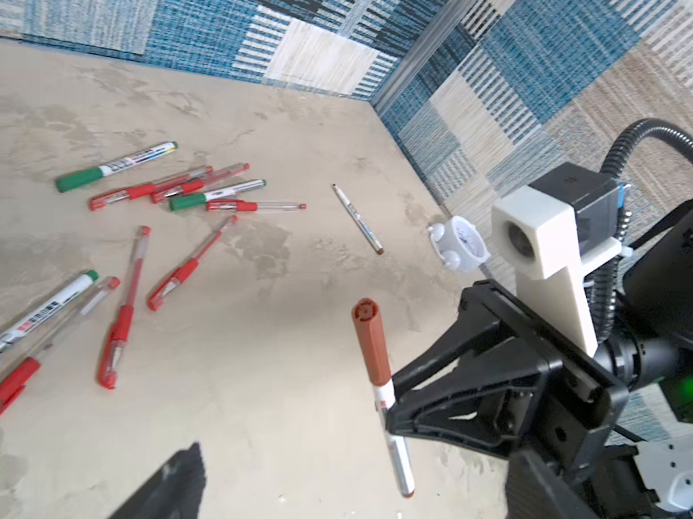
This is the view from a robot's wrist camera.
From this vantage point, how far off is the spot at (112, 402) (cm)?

The spot at (112, 402) sits about 30.2 centimetres away.

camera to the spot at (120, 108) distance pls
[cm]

The depth is 44.8 centimetres.

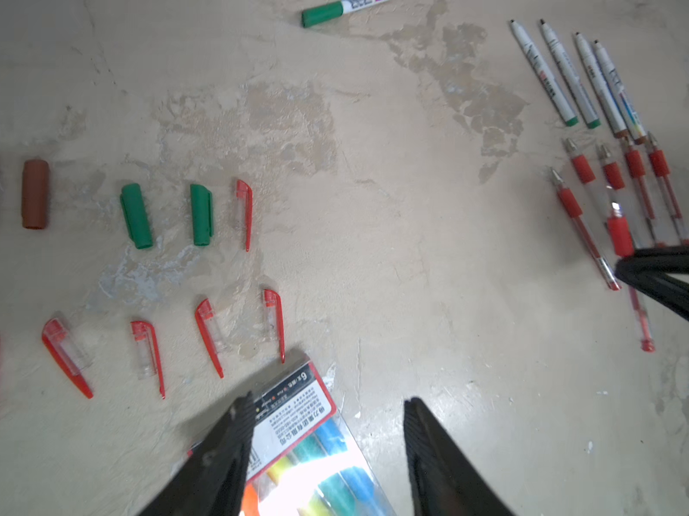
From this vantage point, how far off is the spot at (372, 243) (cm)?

The spot at (372, 243) sits about 25.3 centimetres away.

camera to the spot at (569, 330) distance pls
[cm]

The depth is 30.5 centimetres.

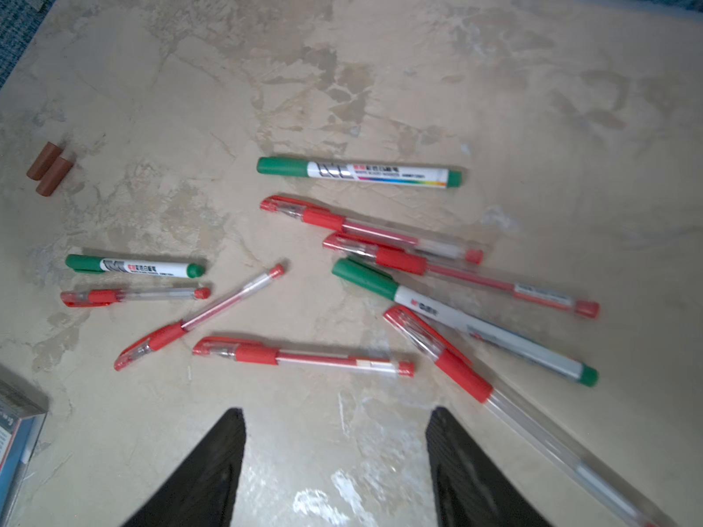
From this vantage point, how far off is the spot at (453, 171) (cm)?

The spot at (453, 171) sits about 18.2 centimetres away.

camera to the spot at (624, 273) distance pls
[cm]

The depth is 15.9 centimetres.

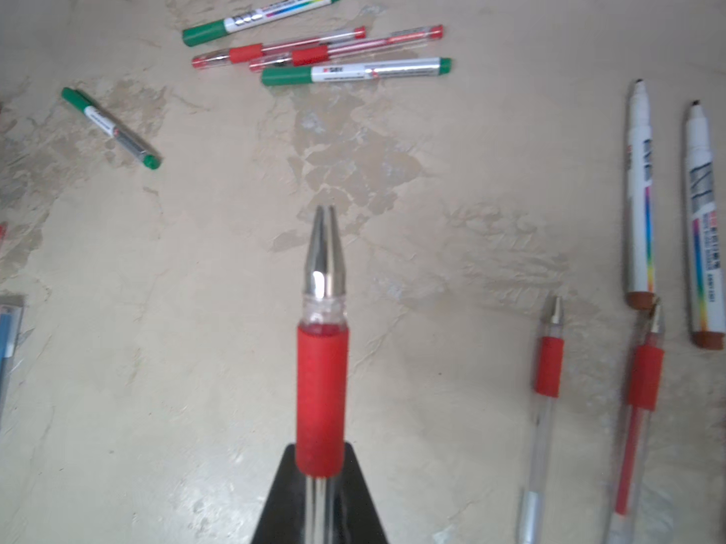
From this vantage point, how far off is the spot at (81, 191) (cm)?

The spot at (81, 191) sits about 27.1 centimetres away.

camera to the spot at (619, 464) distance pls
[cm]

The depth is 18.8 centimetres.

